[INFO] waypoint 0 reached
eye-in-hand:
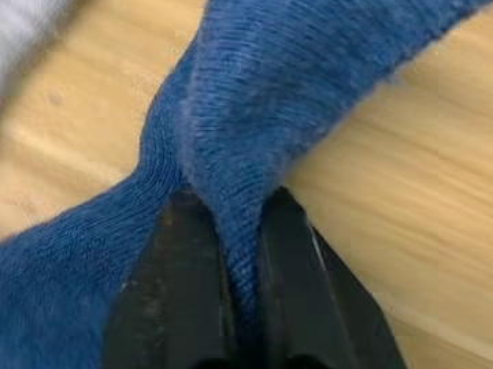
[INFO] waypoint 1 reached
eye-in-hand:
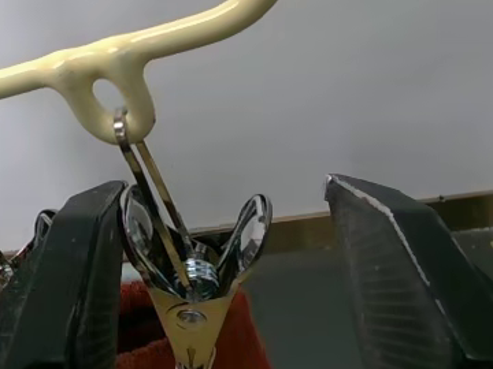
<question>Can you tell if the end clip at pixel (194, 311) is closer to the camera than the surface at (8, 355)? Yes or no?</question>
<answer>no</answer>
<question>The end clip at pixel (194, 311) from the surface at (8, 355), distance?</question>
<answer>2.4 inches</answer>
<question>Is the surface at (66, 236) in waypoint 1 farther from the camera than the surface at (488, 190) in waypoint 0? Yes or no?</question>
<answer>no</answer>
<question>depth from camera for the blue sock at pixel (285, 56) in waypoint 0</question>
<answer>3.0 inches</answer>
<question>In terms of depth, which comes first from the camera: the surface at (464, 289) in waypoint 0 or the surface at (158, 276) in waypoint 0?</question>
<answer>the surface at (158, 276) in waypoint 0</answer>
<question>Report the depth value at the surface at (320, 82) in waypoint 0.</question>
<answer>3.2 inches</answer>
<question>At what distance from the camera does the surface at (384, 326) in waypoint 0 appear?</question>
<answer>2.8 inches</answer>
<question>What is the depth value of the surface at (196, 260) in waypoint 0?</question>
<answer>2.8 inches</answer>
